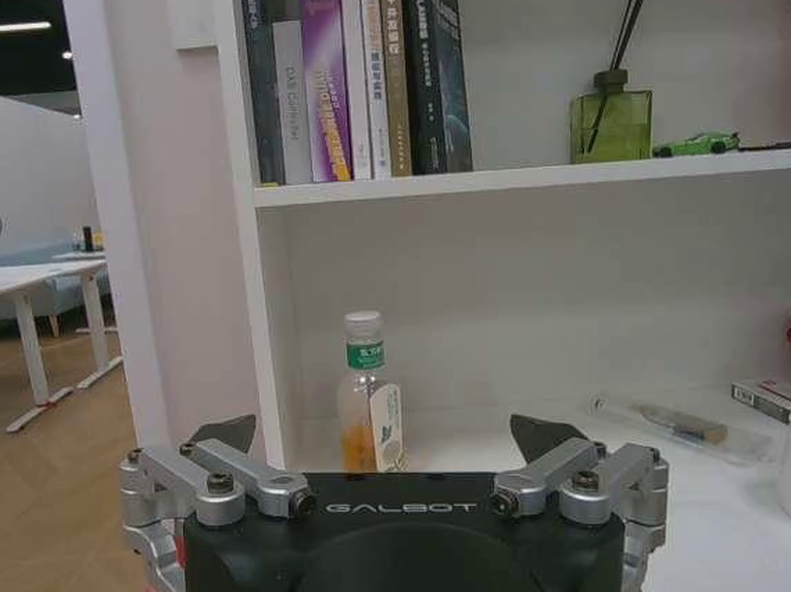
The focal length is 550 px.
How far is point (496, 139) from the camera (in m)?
0.739
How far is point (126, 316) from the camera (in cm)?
71.4
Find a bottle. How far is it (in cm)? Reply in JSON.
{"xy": [621, 136], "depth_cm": 70.6}
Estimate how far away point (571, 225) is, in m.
0.768
